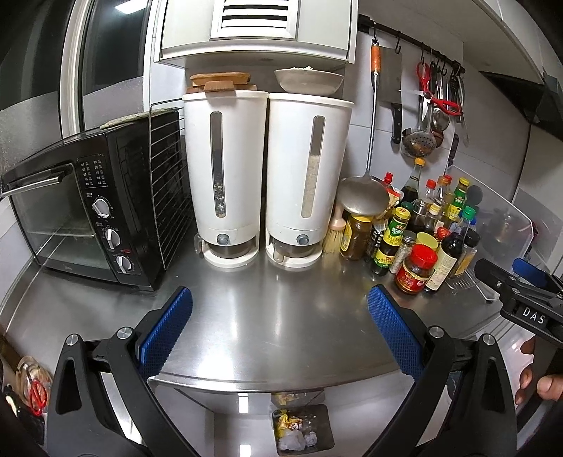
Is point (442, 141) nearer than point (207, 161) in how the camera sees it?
No

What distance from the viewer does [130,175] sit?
0.310 m

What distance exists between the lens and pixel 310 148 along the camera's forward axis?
1.203 ft

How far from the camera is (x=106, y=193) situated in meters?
0.273

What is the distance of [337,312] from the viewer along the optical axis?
0.424 metres

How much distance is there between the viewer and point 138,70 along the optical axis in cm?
47.1

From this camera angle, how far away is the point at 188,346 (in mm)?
328

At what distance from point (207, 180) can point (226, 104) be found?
0.146 metres

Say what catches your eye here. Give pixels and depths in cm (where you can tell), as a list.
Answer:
- steel bench (281, 316): 41.2 cm
- dark bin (325, 432)
- black toaster oven (92, 218)
- trash (293, 434)

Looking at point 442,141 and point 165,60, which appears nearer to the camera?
point 165,60

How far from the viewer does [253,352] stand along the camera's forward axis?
33.8 cm

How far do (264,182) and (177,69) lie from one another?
18.61 inches

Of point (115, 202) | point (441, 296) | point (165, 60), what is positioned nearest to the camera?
point (115, 202)

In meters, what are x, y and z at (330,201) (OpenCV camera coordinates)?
(0.107, -0.053, 0.460)

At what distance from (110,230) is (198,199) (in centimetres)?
19.4

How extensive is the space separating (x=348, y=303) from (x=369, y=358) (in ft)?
0.458

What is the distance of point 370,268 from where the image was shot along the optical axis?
0.542 m

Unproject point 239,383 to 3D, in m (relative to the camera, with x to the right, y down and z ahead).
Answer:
(-0.070, 0.259, 0.283)
